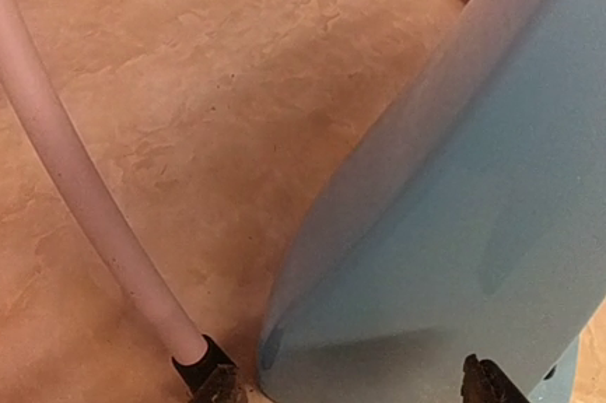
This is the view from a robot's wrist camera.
Would shifting the stand leg located at (27, 84) to the right, in the camera's view, reduce its clearance from the metronome located at (531, 154)?
yes

Which would be the incorrect pick if the instruction was 'take the one on the left in this view', the metronome located at (531, 154) or the stand leg located at (27, 84)?
the metronome

